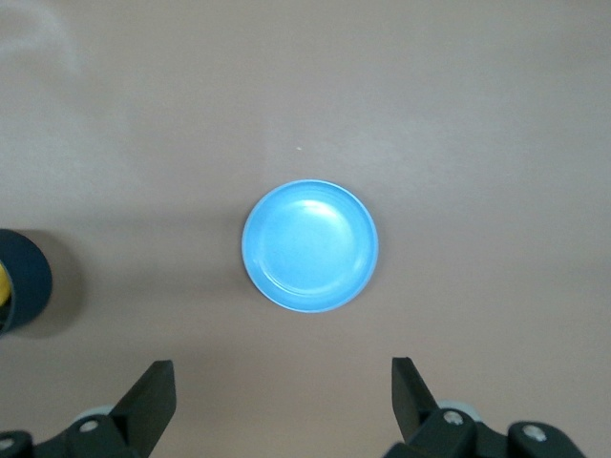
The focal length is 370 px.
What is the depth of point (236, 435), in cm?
60.0
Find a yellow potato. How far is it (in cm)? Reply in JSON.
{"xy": [5, 285], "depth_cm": 53.1}
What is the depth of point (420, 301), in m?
0.57
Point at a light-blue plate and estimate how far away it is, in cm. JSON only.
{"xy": [310, 236], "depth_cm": 55.5}
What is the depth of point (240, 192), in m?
0.56
